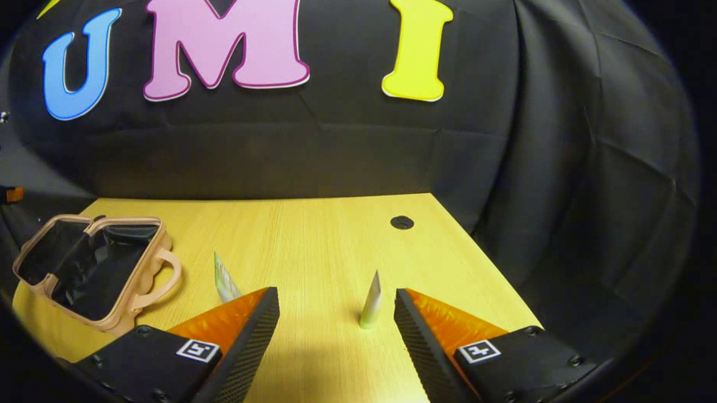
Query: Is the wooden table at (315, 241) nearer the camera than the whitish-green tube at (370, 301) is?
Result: No.
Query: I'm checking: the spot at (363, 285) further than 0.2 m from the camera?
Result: Yes.
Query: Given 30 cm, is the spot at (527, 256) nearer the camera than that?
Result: No.
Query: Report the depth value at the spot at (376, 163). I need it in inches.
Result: 23.5 in.
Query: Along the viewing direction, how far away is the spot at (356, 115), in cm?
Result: 50.6 cm.
